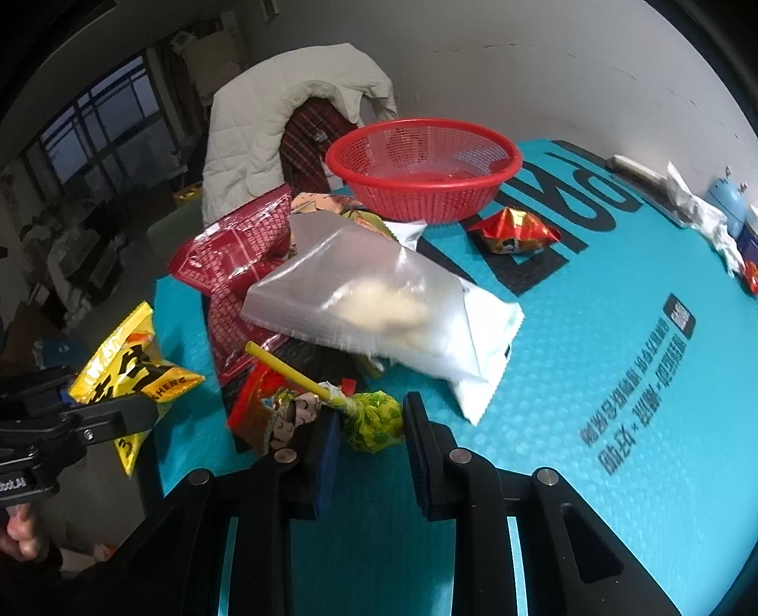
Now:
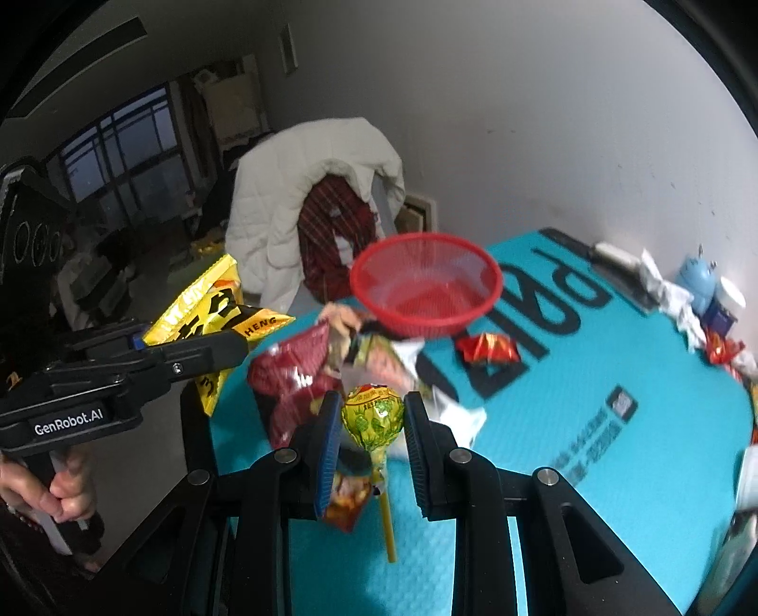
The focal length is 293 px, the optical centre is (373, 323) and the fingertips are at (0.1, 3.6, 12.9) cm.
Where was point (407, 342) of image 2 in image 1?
[403, 224]
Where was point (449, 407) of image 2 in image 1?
[472, 292]
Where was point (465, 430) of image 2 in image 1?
[498, 333]
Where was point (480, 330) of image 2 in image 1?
[499, 210]
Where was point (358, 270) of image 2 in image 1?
[338, 153]
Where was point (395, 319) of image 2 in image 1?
[385, 188]
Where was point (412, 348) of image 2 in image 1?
[411, 230]
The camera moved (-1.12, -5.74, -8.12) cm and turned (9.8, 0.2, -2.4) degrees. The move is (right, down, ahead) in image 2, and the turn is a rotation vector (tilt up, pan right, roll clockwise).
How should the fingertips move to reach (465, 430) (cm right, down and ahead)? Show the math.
Match in image 1: (498, 333)
Lens distortion: too large to triangulate
Depth by eye ≈ 22.2 cm
Right of the camera ≈ 7.6 cm
Down from the camera ≈ 8.8 cm
From the fingertips = (right, down, depth) - fingertips = (7.6, 8.8, 22.2) - (0.1, 3.6, 12.9) = (7.5, 5.2, 9.3) cm
If I closed now, would that point be between the fingertips? no
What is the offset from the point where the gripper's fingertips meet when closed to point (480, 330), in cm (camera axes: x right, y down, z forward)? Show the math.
Match in image 1: (499, 210)
Lens distortion: too large to triangulate
Depth by eye ≈ 33.2 cm
Right of the camera ≈ 12.7 cm
Down from the camera ≈ 0.7 cm
From the fingertips = (right, down, depth) - fingertips = (12.7, 0.7, 33.2) - (0.1, 3.6, 12.9) = (12.6, -2.9, 20.3) cm
If I closed now, would that point be between the fingertips? no
